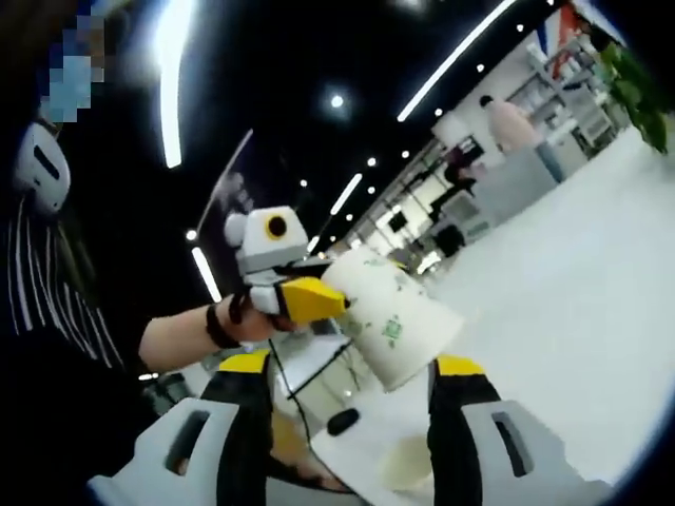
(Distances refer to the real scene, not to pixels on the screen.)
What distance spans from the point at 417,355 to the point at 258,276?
0.502 feet

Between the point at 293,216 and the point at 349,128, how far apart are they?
3.590 meters

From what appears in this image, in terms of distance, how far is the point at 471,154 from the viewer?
94.91 inches

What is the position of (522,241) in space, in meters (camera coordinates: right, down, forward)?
(0.605, -0.052, 0.609)

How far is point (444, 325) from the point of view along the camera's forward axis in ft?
0.383

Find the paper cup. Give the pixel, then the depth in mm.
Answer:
[392, 316], 121 mm

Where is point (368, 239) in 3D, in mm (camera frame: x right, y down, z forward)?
(540, -470, 6187)

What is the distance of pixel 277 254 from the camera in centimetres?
22.3

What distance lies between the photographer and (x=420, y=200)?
5.328m

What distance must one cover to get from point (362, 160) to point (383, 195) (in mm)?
1859

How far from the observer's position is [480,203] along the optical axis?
3.414 feet

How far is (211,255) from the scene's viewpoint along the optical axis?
0.826m

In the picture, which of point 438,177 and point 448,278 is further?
point 438,177

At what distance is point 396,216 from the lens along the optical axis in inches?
190.98

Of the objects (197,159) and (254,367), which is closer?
(254,367)

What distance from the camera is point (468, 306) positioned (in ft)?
1.912

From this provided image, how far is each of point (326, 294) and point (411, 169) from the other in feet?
19.577

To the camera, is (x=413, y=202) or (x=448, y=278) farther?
(x=413, y=202)
